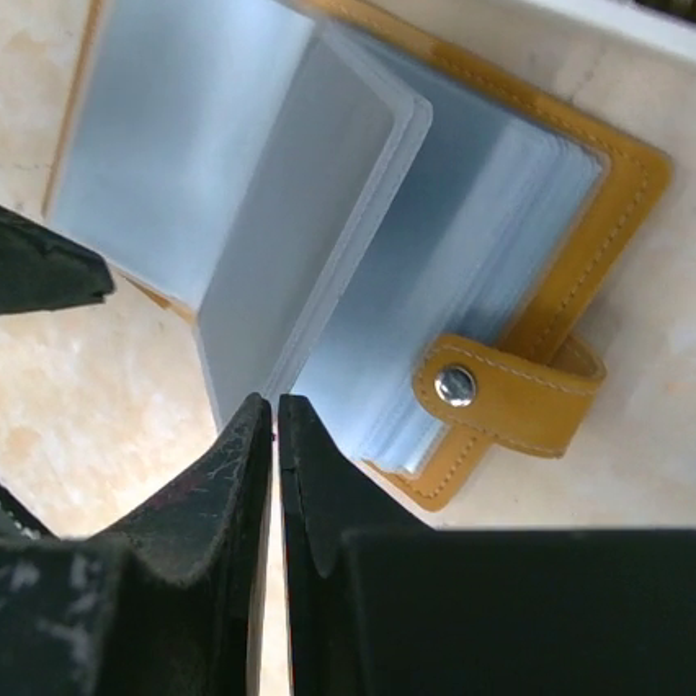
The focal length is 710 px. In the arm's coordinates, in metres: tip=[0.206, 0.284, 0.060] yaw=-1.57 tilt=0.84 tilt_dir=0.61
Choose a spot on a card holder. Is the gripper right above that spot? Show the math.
Card holder: at (340, 190)
Spot straight below the gripper: (352, 366)
Gap right in the picture: about 0.011 m
Gap up in the picture: about 0.045 m
Picture right, in the arm's axes = (cos(yaw), sin(yaw)) = (cos(-1.57), sin(-1.57)) = (0.001, -1.000)
Picture up, in the arm's axes = (-sin(yaw), cos(yaw)) = (1.000, 0.001)
Move = gap right * picture right + gap up * picture up = 0.011 * (0.001, -1.000) + 0.045 * (1.000, 0.001) = (0.045, -0.011) m
New position = tip + move = (0.206, 0.284) + (0.045, -0.011) = (0.251, 0.273) m
Length of the move = sqrt(0.045^2 + (-0.011)^2) = 0.046 m
Lined up (within 0.02 m)? 0.046 >= 0.02, so no
